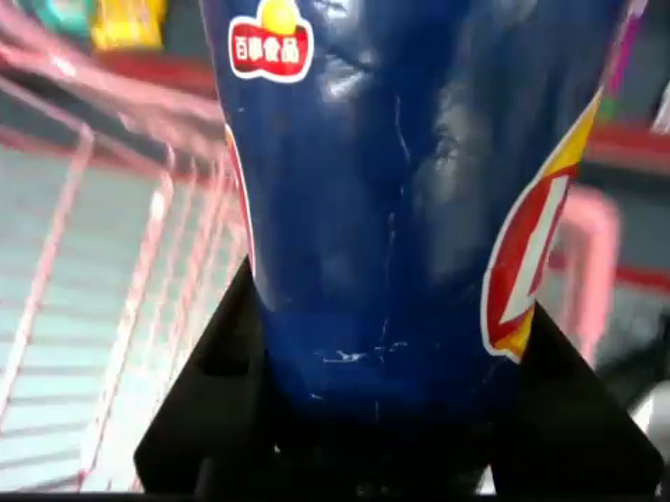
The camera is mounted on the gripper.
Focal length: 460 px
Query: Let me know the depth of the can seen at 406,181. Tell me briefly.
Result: Roughly 47 millimeters.
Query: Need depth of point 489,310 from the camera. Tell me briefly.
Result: It's about 57 millimeters away.
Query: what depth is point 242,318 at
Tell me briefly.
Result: About 82 millimeters from the camera.
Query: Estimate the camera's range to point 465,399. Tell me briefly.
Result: Point 465,399 sits about 63 millimeters away.
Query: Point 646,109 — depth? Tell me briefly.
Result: It's roughly 433 millimeters from the lens.
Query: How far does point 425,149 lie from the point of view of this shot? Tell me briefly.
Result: Estimated at 46 millimeters.
